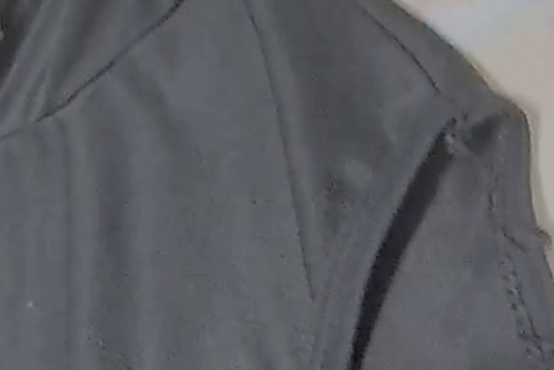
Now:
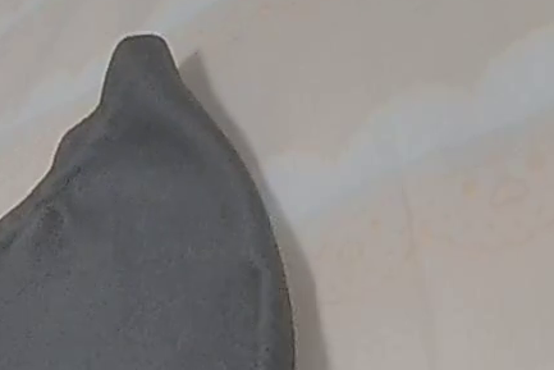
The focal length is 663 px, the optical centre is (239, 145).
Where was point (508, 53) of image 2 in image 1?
out of view
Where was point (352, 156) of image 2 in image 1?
out of view
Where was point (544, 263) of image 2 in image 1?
out of view
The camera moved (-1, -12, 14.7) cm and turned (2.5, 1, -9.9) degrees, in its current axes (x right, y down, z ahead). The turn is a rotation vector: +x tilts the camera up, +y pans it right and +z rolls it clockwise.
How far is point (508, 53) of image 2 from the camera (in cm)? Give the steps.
Same point in image 1: out of view, so can't triangulate
Depth by eye ≈ 11.4 cm
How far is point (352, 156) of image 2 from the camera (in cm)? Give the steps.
Same point in image 1: out of view, so can't triangulate
Depth by eye ≈ 12.4 cm
